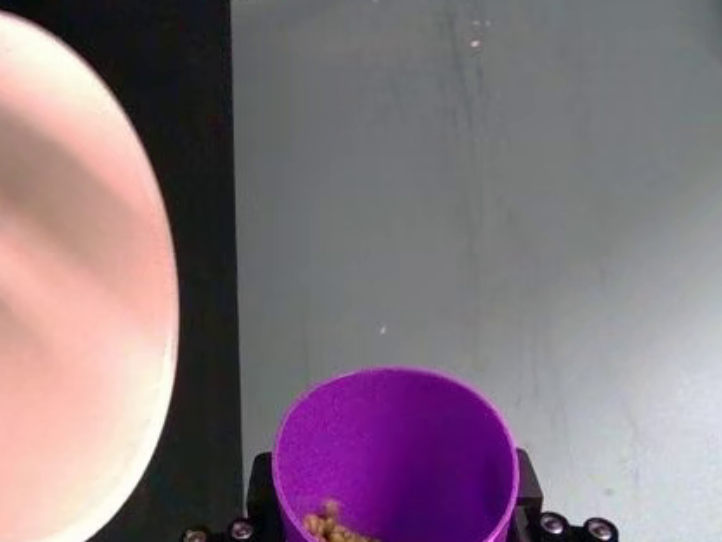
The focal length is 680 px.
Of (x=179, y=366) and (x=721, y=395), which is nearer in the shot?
(x=179, y=366)

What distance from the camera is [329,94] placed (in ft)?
2.68

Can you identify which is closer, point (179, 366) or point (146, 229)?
point (146, 229)

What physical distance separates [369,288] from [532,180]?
0.21 metres

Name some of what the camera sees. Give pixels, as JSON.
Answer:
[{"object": "mung beans", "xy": [345, 534]}]

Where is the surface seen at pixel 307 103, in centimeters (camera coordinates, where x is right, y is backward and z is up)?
(-6.6, -82.2, 20.6)

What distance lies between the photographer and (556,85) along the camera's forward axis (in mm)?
752

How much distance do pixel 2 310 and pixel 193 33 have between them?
0.913 ft

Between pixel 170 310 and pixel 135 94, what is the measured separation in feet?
0.65

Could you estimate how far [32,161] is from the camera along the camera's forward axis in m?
0.21

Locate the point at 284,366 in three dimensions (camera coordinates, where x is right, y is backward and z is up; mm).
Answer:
(-86, -770, -105)

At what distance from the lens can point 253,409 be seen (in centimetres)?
76.8

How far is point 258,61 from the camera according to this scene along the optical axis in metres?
0.85

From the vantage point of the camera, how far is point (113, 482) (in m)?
0.19

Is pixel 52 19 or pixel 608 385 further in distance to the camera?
pixel 608 385

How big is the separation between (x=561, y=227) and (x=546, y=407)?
0.19 metres

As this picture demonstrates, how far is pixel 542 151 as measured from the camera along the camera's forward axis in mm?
742

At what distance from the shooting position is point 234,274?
464 millimetres
